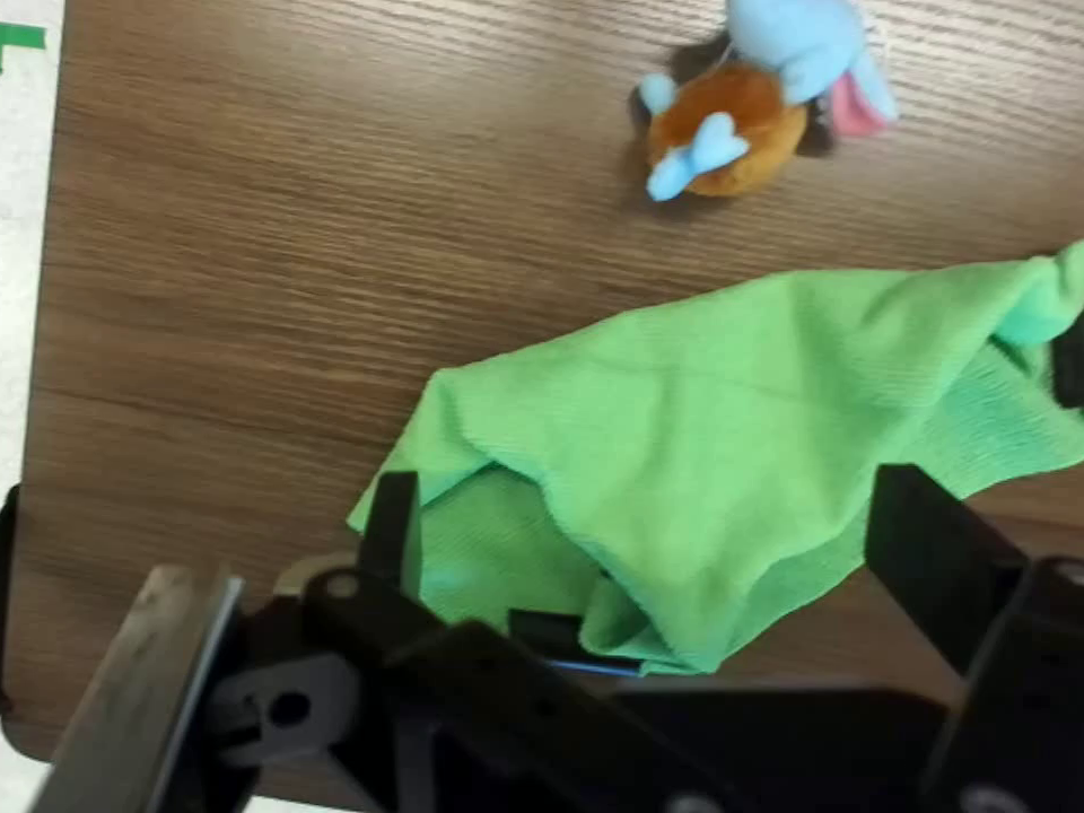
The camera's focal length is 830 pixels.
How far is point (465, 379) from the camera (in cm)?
28.4
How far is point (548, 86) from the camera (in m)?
0.284
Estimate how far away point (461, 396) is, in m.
0.281
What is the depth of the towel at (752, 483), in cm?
29.3
